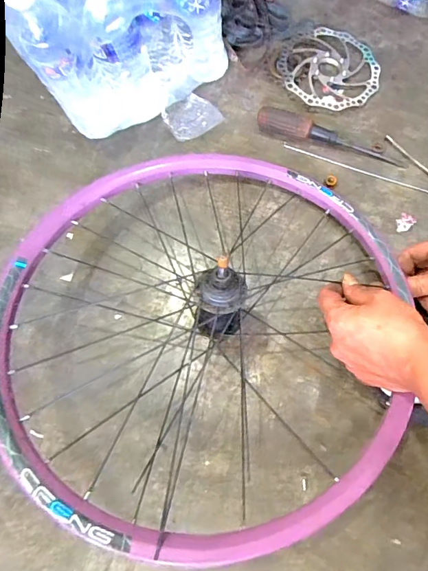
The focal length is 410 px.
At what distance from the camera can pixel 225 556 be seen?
32.6cm

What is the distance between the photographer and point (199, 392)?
0.49 meters

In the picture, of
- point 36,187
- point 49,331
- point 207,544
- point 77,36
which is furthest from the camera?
point 36,187

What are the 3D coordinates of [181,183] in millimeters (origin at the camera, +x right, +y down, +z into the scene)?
(-40, -138, 547)

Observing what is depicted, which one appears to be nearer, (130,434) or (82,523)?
(82,523)

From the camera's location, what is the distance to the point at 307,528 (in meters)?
0.33

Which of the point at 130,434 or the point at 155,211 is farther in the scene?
the point at 155,211

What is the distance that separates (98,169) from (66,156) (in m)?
0.05

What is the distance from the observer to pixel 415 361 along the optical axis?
1.040 ft

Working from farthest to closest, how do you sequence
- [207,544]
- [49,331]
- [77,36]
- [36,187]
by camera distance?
1. [36,187]
2. [49,331]
3. [77,36]
4. [207,544]

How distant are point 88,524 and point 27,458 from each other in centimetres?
7.0

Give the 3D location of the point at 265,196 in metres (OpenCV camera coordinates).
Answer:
(0.071, -0.122, 0.538)

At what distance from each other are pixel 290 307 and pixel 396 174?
9.19 inches

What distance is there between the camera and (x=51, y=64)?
0.46 metres

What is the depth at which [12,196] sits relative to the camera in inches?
22.63

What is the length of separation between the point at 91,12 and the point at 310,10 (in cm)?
38.7

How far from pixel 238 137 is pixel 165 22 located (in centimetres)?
16.4

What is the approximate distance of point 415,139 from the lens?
1.731 feet

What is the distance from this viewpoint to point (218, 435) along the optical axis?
18.40 inches

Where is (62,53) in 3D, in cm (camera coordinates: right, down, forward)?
(-16.0, -25.2, 45.0)

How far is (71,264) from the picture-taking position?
0.54m

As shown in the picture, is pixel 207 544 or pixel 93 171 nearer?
pixel 207 544

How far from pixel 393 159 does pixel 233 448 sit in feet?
1.35
